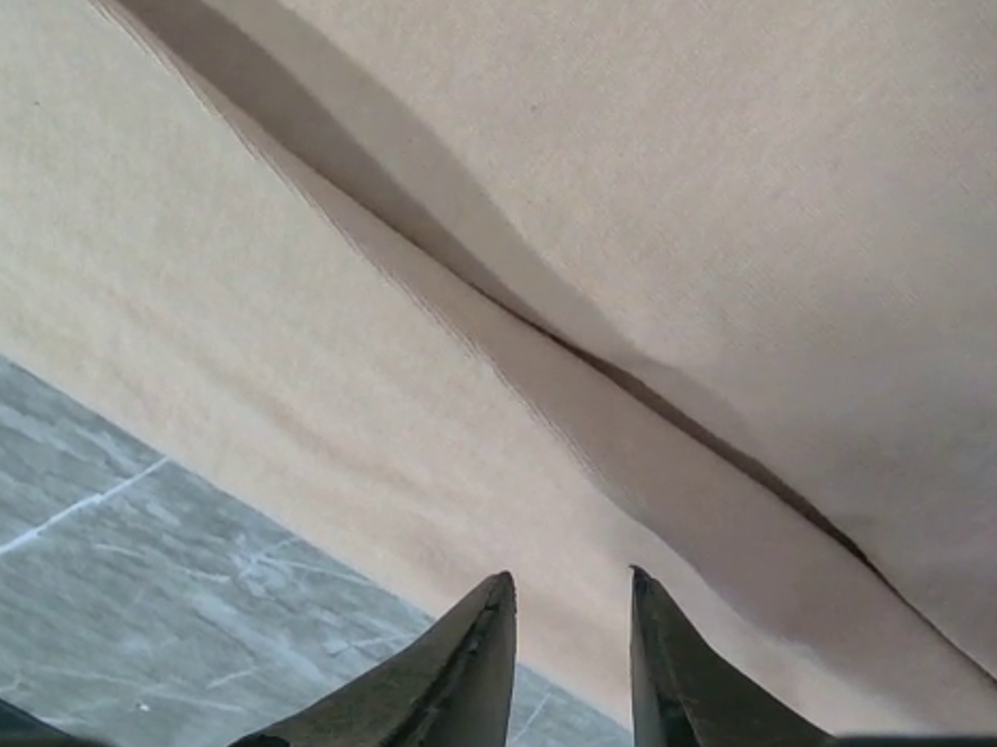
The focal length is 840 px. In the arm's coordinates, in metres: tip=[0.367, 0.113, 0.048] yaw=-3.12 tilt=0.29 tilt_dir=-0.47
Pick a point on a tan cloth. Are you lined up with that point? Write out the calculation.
Tan cloth: pixel (916, 248)
Spot straight below the gripper: (618, 471)
Offset right in the image ≈ 0.046 m
Offset up in the image ≈ 0.055 m
Image right, in the arm's axes = (cos(yaw), sin(yaw)) = (cos(-3.12), sin(-3.12)) = (-1.000, -0.022)
Image up, in the arm's axes = (-sin(yaw), cos(yaw)) = (0.022, -1.000)
Move = offset right × image right + offset up × image up = 0.046 × (-1.000, -0.022) + 0.055 × (0.022, -1.000) = (-0.045, -0.056) m
Goal = tip + move = (0.367, 0.113) + (-0.045, -0.056) = (0.322, 0.057) m
Length of the move = √((-0.045)² + (-0.056)²) = 0.072 m
Lined up (within 0.02 m)? 0.072 ≥ 0.02, so no
